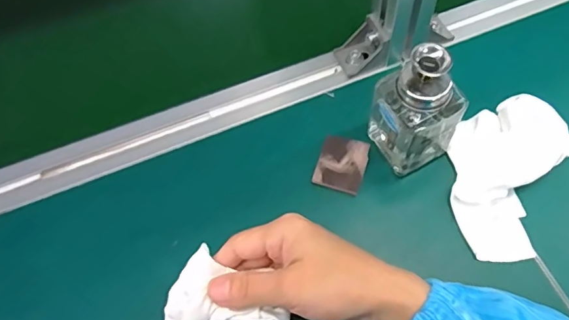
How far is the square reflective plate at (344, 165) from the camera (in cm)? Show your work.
Edge pixels: (350, 139), (335, 190)
True size ≈ 4.5 cm
Apparent size = √((350 - 335)² + (190 - 139)²) = 53 px
Focal length ≈ 480 px
Depth = focal length × true size / apparent size = 480 × 4.5 / 53 = 40.8 cm
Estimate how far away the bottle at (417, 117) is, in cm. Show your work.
Edge pixels: (368, 136), (451, 75)
True size ≈ 7.8 cm
Apparent size = √((451 - 368)² + (136 - 75)²) = 103 px
Depth = focal length × true size / apparent size = 480 × 7.8 / 103 = 36.3 cm
